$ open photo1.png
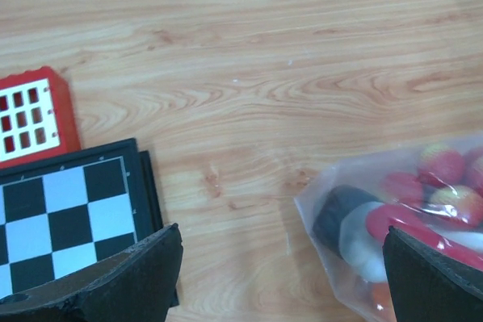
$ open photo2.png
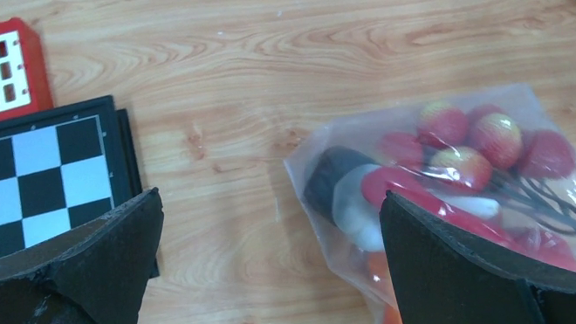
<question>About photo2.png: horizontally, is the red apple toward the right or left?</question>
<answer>right</answer>
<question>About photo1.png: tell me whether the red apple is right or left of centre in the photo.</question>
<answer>right</answer>
